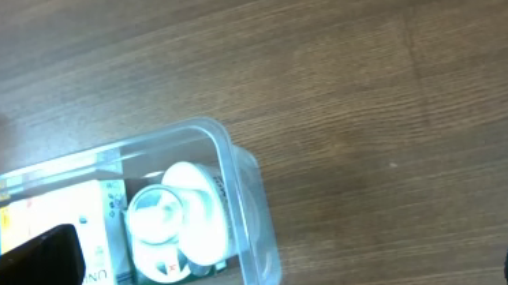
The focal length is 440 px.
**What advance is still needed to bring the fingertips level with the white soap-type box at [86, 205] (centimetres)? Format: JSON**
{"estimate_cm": 18.5}

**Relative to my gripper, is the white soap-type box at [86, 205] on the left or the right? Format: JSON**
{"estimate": "left"}

